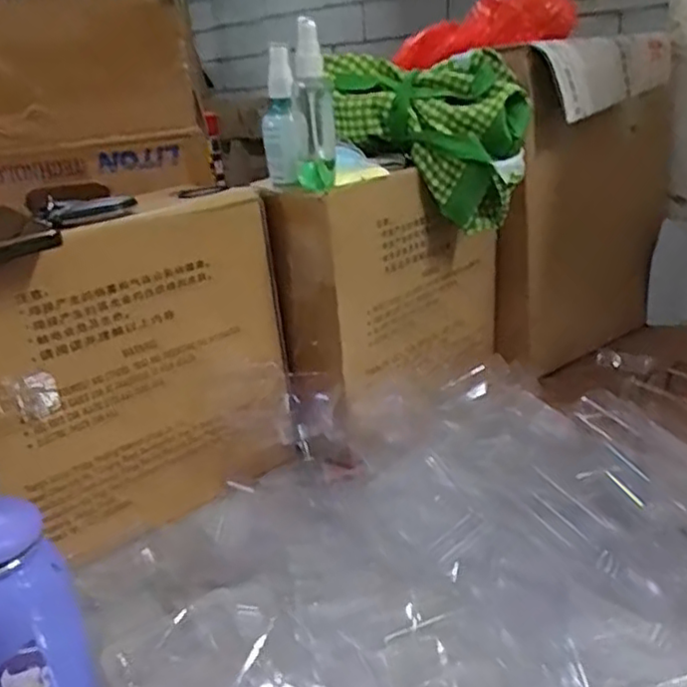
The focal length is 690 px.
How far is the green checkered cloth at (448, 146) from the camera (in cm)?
69.2
